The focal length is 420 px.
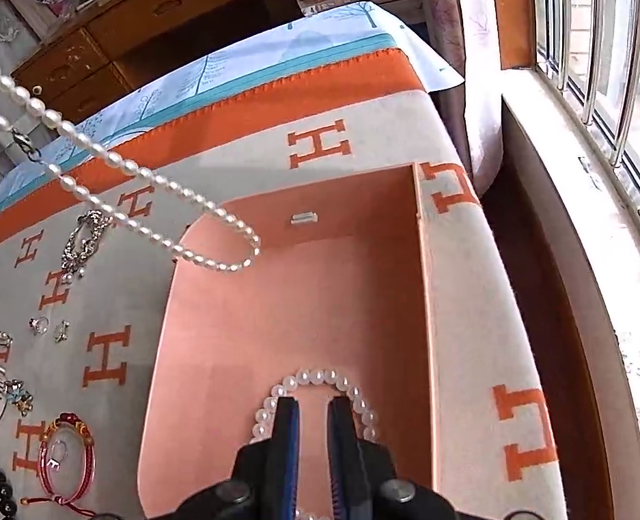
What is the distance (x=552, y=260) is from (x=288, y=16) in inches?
34.80

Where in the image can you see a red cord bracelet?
[67,458]

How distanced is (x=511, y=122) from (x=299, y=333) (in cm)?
78.0

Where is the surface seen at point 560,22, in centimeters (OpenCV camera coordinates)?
(45.2, -46.0, 60.2)

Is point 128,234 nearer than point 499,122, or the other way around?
point 128,234

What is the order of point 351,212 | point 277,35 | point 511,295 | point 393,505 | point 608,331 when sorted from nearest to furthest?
point 393,505 < point 511,295 < point 351,212 < point 277,35 < point 608,331

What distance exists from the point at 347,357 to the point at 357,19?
0.391m

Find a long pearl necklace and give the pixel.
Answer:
(66,129)

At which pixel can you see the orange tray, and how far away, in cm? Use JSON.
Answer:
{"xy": [295, 294], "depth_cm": 23.2}

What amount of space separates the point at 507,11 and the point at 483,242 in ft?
2.557

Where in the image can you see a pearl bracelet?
[317, 375]

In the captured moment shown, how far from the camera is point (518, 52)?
789 mm

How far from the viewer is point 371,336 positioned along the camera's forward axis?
206 millimetres

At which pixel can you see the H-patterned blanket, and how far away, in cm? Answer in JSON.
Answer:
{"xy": [507, 320], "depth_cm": 18.9}

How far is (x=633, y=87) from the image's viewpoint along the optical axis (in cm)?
45.7

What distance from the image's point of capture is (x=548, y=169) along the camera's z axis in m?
0.657

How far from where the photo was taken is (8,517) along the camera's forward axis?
202mm

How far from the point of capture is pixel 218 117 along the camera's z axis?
380 mm

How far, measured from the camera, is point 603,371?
526 millimetres

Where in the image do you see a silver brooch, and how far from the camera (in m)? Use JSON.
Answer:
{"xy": [84, 239], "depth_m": 0.351}

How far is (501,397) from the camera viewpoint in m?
0.170

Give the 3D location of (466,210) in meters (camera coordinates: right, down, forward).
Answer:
(0.085, -0.030, 0.232)

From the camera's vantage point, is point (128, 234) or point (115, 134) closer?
point (128, 234)
